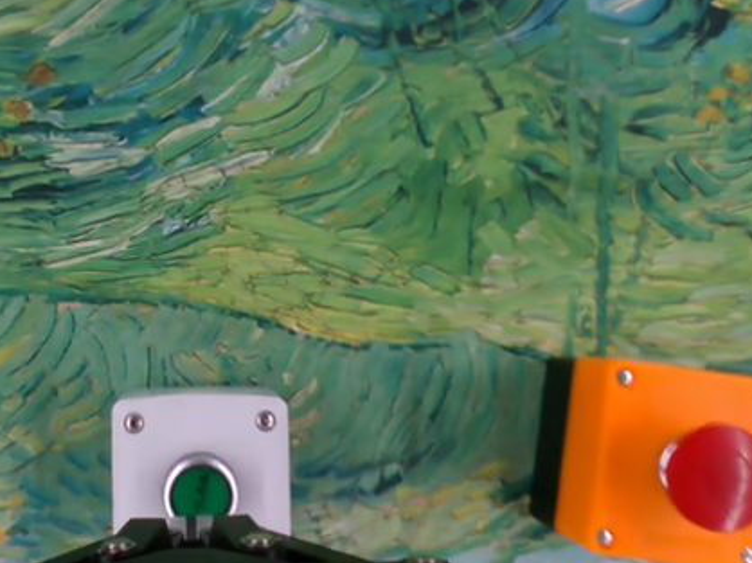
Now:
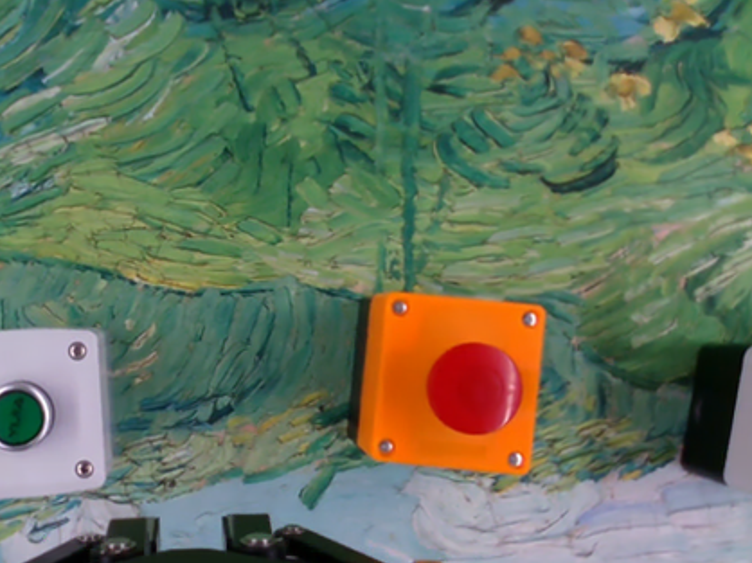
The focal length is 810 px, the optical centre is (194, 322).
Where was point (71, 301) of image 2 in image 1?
[223, 350]
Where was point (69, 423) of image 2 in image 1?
[255, 502]
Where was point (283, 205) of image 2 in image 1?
[463, 251]
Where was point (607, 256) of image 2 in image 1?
out of view
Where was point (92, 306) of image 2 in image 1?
[247, 357]
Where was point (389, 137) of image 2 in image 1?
[584, 180]
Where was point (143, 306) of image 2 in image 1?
[303, 359]
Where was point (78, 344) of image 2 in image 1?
[266, 412]
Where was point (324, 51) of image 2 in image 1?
[512, 83]
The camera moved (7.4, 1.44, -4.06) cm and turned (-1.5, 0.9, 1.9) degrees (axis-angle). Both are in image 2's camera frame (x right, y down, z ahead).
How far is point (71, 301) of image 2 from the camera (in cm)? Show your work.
In image 1: (223, 350)
Lens distortion: small
Without the rotation = (223, 350) rotated by (1.5, -0.9, -1.9) degrees = (211, 328)
Shift in x = 211 - 71 = 140 px
Pixels from centre = 211 - 194 = 17 px
Depth = (focal length × move right - pixels from centre × move ahead) / shift = (810 × 7.4 - 17 × (-4.06)) / 140 = (5994 - (-69.02)) / 140 = 6063.02 / 140 = 43.3 cm
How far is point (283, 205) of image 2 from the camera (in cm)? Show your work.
In image 1: (463, 251)
Lens distortion: small
Without the rotation = (463, 251) rotated by (1.5, -0.9, -1.9) degrees = (447, 221)
Shift in x = 447 - 283 = 164 px
Pixels from centre = 447 - 194 = 253 px
Depth = (focal length × move right - pixels from centre × move ahead) / shift = (810 × 7.4 - 253 × (-4.06)) / 164 = (5994 - (-1027.18)) / 164 = 7021.18 / 164 = 42.8 cm
